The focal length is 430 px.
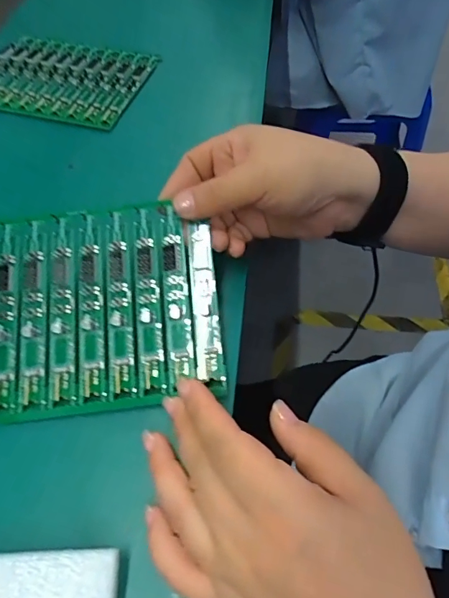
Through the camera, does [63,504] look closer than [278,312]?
Yes

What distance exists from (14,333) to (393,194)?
24.2 cm

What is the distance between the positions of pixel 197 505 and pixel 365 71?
2.542 feet

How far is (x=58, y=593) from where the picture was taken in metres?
0.200

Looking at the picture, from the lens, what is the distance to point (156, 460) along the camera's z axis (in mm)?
225

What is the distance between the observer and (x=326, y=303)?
1092mm

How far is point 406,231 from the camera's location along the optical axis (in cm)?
27.7

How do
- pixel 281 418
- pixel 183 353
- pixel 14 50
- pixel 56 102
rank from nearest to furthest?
pixel 281 418 < pixel 183 353 < pixel 56 102 < pixel 14 50

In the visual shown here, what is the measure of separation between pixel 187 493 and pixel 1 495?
0.098 m

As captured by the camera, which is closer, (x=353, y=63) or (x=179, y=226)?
(x=179, y=226)

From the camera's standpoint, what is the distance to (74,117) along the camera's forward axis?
0.380 metres

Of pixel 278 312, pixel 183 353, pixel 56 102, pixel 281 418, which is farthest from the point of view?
pixel 278 312

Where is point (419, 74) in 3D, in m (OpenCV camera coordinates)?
(0.384, -0.444, 0.769)

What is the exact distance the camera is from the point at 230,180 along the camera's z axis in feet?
0.795

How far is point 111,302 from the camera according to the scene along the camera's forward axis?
0.260 m

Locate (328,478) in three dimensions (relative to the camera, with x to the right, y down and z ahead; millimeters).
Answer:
(47, 78, 196)

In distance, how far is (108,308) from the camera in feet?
0.853

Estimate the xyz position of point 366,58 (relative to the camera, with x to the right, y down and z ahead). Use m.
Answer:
(0.255, -0.434, 0.705)

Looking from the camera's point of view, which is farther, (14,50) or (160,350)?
(14,50)

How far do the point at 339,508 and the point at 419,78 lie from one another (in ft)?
2.845

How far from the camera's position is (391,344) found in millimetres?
1036

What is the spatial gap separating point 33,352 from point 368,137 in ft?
4.324

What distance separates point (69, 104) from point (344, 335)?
0.859m
